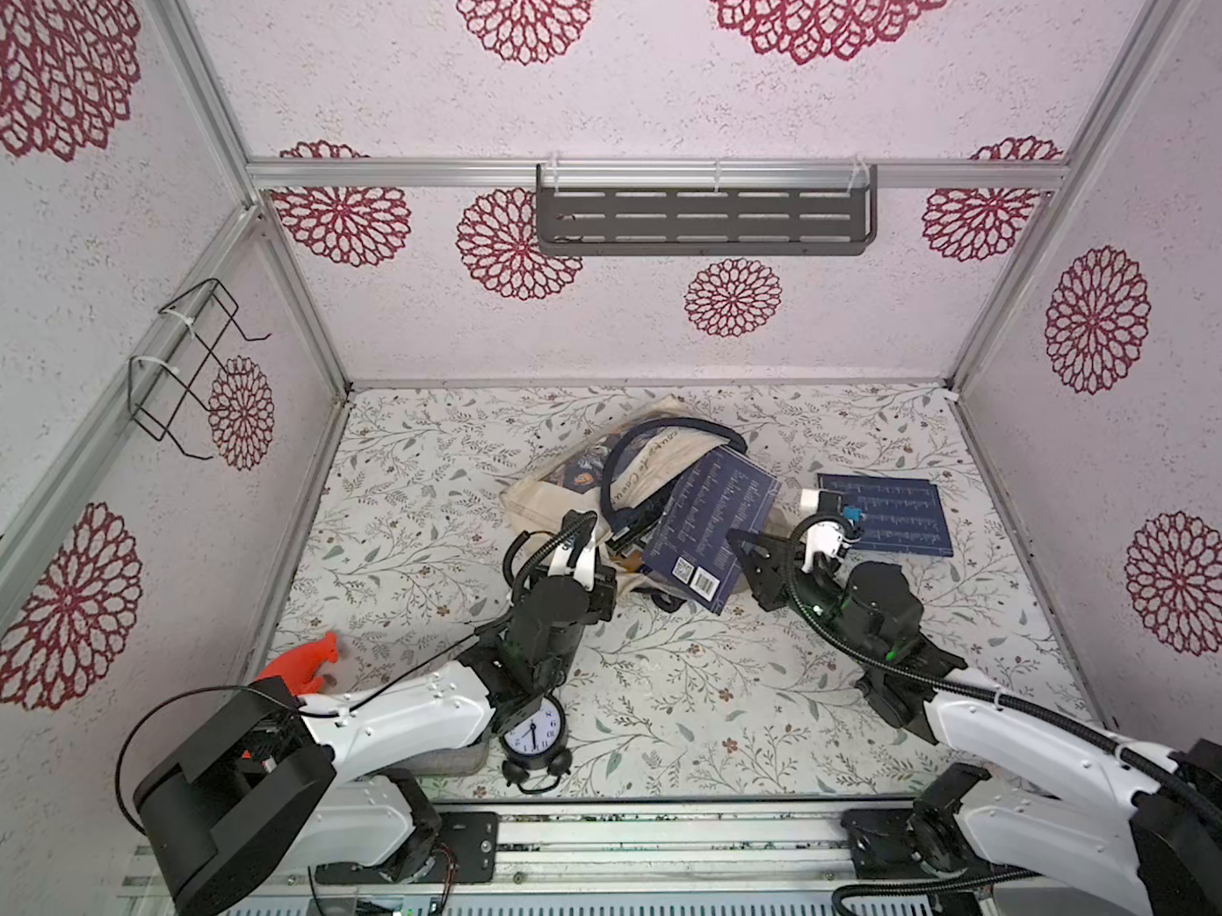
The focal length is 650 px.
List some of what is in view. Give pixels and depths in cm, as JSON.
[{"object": "black analog alarm clock", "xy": [533, 752], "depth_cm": 80.1}, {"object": "grey sponge block", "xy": [452, 763], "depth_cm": 78.3}]
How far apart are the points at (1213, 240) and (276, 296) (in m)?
1.285
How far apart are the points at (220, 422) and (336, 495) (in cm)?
22.6
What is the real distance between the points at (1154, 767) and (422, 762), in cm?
71.2
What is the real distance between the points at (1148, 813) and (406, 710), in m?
0.531
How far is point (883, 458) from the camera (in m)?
1.129
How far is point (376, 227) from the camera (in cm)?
102.8
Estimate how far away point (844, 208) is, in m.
0.951
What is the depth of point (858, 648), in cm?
66.5
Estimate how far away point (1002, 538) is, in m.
1.029
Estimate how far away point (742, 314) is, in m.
1.175
